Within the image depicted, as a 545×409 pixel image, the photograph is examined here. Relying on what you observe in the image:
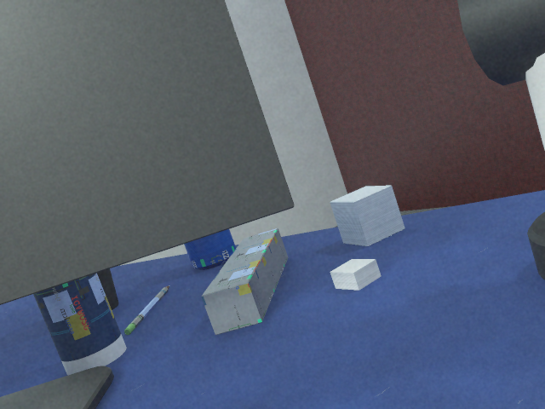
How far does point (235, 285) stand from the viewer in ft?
1.696

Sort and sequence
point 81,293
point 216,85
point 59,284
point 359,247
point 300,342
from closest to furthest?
point 216,85 → point 59,284 → point 300,342 → point 81,293 → point 359,247

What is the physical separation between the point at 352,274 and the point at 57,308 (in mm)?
263

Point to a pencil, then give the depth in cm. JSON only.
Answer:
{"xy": [146, 311], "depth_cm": 66.4}

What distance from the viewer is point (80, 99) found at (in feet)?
1.303

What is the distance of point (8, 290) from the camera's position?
16.56 inches

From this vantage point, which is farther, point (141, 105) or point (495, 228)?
point (495, 228)

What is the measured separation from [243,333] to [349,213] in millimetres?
200

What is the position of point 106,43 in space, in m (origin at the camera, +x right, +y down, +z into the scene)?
(-0.108, -0.105, 0.391)

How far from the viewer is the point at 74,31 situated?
390mm

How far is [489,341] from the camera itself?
355mm

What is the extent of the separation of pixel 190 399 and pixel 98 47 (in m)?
0.245

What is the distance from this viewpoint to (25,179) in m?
0.407

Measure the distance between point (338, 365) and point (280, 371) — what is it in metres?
0.044

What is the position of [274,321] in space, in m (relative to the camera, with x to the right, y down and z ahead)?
(0.002, 0.099, 0.510)

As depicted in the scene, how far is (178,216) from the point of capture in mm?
409

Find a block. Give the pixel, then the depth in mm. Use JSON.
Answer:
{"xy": [355, 273], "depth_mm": 513}

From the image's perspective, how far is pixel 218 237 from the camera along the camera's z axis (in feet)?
2.555

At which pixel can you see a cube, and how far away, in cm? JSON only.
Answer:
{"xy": [367, 216], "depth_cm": 63.5}

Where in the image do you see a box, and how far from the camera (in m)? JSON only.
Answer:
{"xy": [246, 283], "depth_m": 0.512}

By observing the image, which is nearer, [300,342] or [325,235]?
[300,342]
